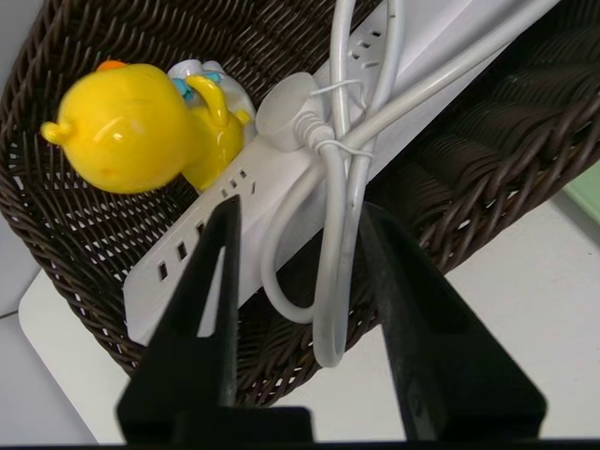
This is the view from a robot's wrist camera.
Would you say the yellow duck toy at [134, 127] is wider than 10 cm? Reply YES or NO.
NO

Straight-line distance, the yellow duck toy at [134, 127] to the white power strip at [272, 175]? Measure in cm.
roughly 5.8 cm

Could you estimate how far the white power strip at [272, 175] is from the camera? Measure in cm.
roughly 16.7 cm

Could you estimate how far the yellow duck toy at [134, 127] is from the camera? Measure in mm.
roughly 157 mm

